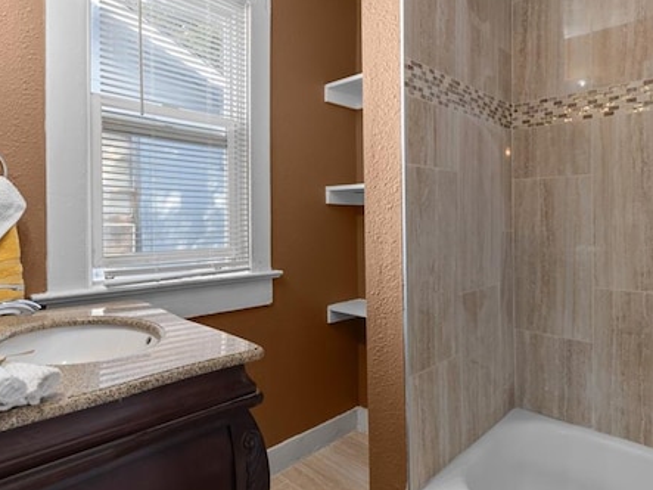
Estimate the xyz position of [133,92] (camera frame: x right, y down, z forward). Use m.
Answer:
(-0.71, -0.57, 1.69)

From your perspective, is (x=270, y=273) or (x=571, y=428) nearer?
(x=571, y=428)

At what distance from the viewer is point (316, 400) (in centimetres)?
237

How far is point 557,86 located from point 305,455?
6.52 ft

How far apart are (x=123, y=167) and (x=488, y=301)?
1.44 m

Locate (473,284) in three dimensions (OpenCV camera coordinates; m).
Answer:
(0.52, 0.14, 1.63)

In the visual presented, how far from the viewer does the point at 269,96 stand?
6.82ft

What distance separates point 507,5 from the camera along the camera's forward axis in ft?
6.05

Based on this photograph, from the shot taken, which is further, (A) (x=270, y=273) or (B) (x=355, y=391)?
(B) (x=355, y=391)

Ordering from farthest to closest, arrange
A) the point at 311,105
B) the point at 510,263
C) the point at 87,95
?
the point at 311,105 → the point at 510,263 → the point at 87,95

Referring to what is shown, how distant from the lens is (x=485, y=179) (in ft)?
5.58

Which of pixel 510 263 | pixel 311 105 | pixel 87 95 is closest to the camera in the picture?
pixel 87 95

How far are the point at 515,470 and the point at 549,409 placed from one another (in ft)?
1.05

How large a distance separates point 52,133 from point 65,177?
0.15 m

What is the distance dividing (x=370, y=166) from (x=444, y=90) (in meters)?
0.36

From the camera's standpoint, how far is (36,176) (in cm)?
146

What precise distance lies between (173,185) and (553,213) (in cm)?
150

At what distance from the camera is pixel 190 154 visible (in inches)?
74.2

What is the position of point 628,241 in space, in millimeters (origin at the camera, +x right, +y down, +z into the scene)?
(1071, -15, 1645)

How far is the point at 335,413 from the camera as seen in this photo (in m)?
2.48

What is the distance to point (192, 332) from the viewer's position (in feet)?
3.81

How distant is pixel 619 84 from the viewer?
5.35 ft
